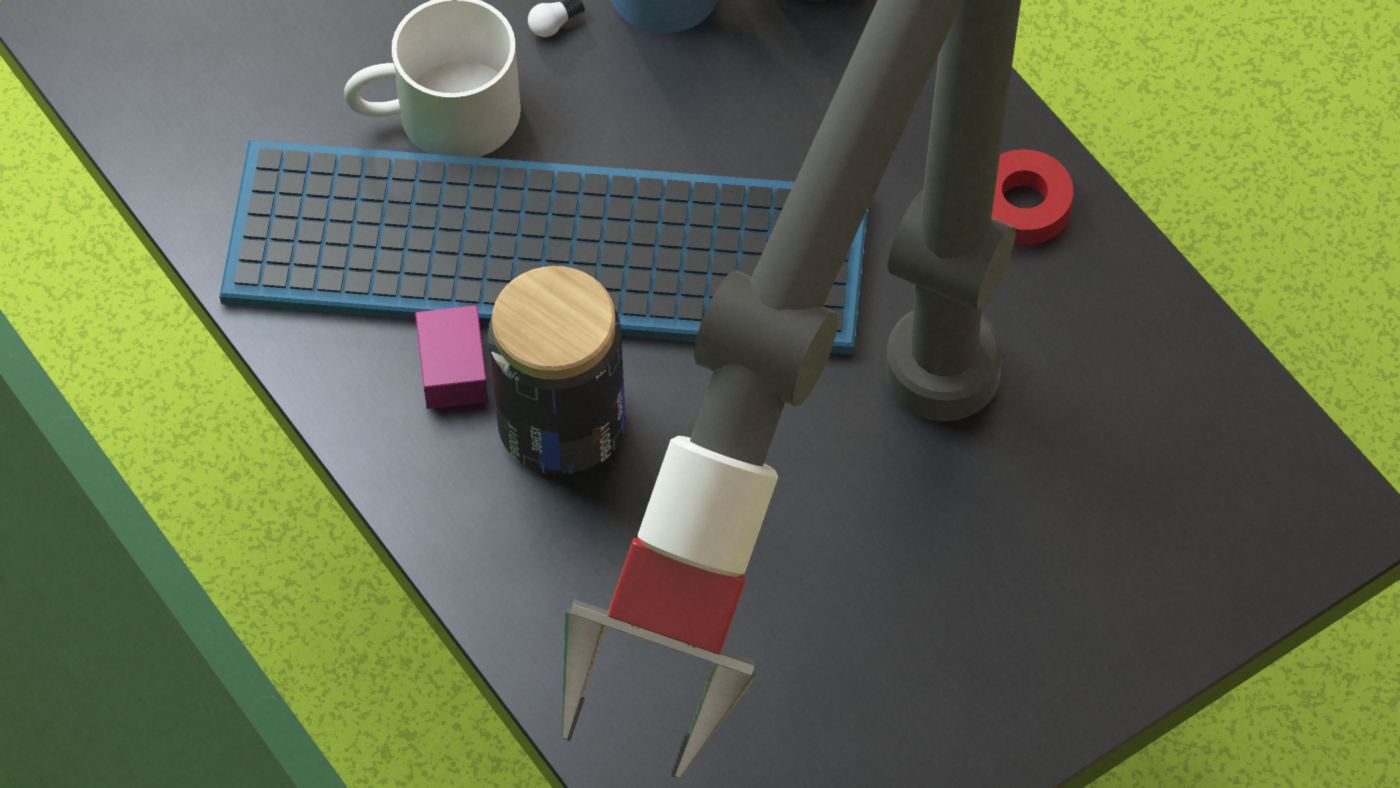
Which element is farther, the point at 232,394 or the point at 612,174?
the point at 232,394

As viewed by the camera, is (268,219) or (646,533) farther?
(268,219)

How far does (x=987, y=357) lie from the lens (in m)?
2.822

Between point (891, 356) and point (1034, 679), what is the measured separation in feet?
0.802

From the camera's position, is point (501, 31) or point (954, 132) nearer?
point (954, 132)

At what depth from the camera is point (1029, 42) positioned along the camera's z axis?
3.753 m

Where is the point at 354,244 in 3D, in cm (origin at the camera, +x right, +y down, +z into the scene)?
(-23.7, -10.2, 289.6)

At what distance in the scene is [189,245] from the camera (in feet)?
9.571

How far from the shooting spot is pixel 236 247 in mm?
2899

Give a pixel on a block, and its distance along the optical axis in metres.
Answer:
[451,357], 2.833 metres

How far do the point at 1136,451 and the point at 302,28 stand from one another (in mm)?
674

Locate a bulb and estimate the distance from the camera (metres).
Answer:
[553,16], 2.988 metres

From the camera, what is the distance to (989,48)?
2.526m

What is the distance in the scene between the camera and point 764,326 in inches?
94.27

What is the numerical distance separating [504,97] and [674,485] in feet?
1.916

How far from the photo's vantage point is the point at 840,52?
117.89 inches

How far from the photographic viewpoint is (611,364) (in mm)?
2732

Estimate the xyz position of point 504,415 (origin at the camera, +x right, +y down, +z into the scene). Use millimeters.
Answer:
(-129, 14, 2782)

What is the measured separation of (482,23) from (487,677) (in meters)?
0.486
